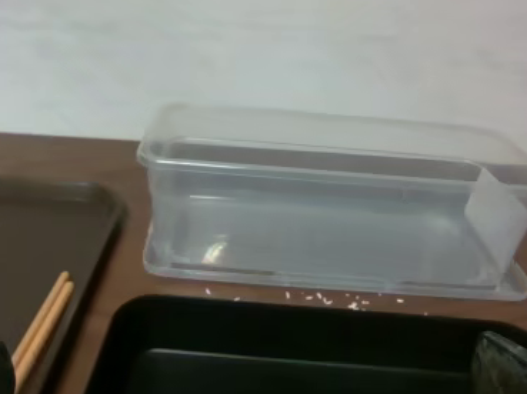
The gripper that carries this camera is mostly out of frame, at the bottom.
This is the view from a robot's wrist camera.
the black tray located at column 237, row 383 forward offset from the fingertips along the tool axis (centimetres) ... 14.9
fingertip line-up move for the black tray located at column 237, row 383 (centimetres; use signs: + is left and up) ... -0.3, -15.1
